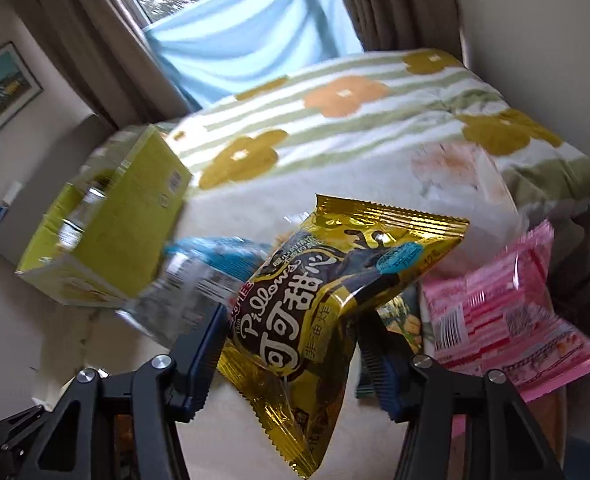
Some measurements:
the surface at (x=349, y=20) distance from lens: 1.03 m
spatial distance the surface at (x=142, y=124) to the surface at (x=154, y=66): 0.40 m
the surface at (x=142, y=124) camera distance: 1.43 m
depth at the surface at (x=298, y=28): 1.11 m
